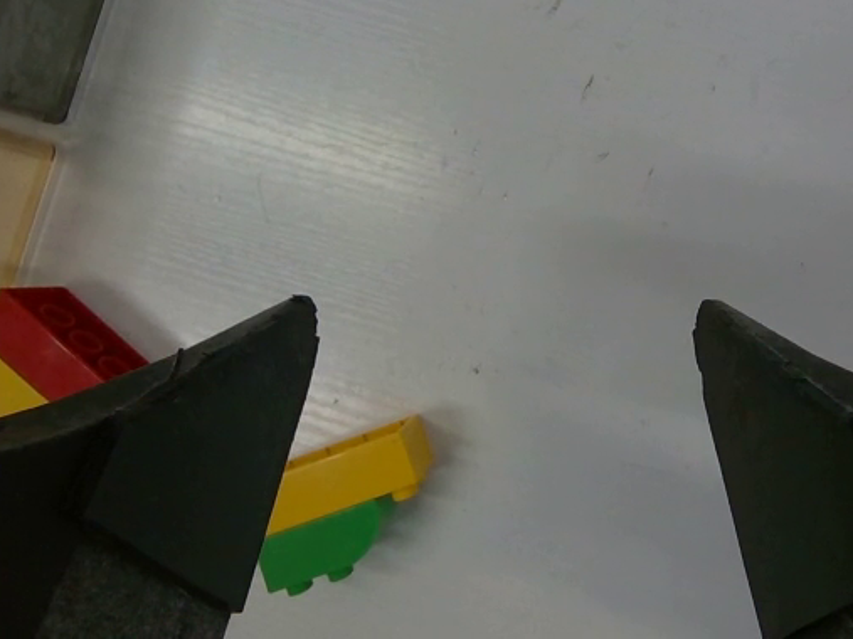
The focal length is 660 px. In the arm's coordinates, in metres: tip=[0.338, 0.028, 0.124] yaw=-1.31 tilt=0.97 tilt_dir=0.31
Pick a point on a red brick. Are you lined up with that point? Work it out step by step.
Red brick: pixel (51, 337)
Spot straight below the gripper: (535, 305)
Offset right in the picture ≈ -0.178 m
Offset up in the picture ≈ -0.012 m
Picture right, in the arm's axes = (cos(yaw), sin(yaw)) = (cos(-1.31), sin(-1.31)) = (0.258, -0.966)
Picture up, in the arm's axes = (-sin(yaw), cos(yaw)) = (0.966, 0.258)
Move = offset right × picture right + offset up × picture up = -0.178 × (0.258, -0.966) + (-0.012) × (0.966, 0.258) = (-0.058, 0.169) m
Target = tip + move = (0.338, 0.028) + (-0.058, 0.169) = (0.280, 0.197) m
Length of the move = √((-0.058)² + 0.169²) = 0.179 m
Lined up (within 0.02 m)? 0.179 ≥ 0.02, so no
